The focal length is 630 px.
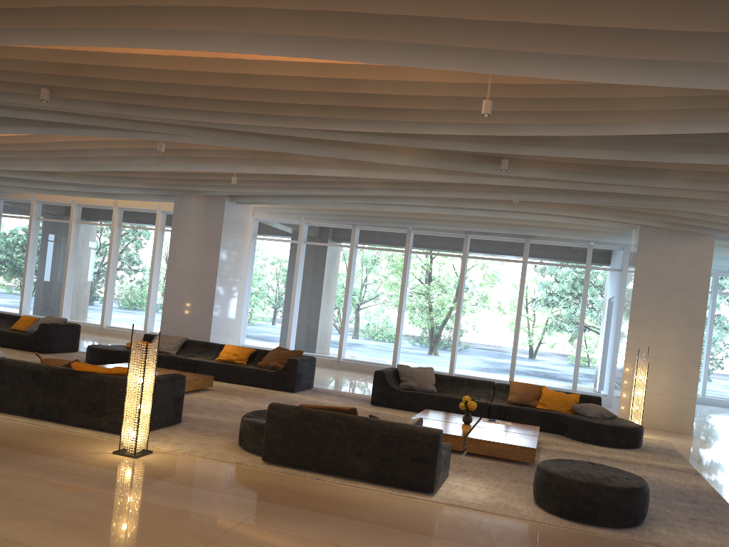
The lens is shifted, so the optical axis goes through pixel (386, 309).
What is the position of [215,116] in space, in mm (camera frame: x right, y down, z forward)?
(-1966, -2223, 7257)

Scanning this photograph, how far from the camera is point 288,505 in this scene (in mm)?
4895

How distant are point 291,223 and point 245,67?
9584mm

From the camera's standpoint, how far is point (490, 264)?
14.7 meters

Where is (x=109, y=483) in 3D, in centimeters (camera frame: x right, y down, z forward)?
(-216, 135, 492)

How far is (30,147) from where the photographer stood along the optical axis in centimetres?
1165

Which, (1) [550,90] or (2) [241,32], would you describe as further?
(1) [550,90]

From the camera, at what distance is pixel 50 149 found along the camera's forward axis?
11.4 meters

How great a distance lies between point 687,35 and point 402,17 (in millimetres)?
2037

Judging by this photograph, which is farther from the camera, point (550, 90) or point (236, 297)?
point (236, 297)

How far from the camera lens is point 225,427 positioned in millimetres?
7327

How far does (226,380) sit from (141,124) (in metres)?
4.54

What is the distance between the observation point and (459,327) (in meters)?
14.8

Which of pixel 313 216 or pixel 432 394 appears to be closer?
pixel 432 394

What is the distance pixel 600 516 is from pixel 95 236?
16273 mm

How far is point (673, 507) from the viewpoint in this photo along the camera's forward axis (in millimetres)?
6056

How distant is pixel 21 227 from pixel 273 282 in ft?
26.6

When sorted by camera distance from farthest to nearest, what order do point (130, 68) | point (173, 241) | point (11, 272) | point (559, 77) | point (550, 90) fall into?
point (11, 272)
point (173, 241)
point (130, 68)
point (550, 90)
point (559, 77)

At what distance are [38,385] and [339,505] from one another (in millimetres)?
3753

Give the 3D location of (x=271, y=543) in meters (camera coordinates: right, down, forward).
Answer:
(-0.75, 1.52, 4.11)

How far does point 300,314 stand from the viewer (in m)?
15.9

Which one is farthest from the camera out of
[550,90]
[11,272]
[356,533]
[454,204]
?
[11,272]

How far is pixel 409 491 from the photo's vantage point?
560 centimetres
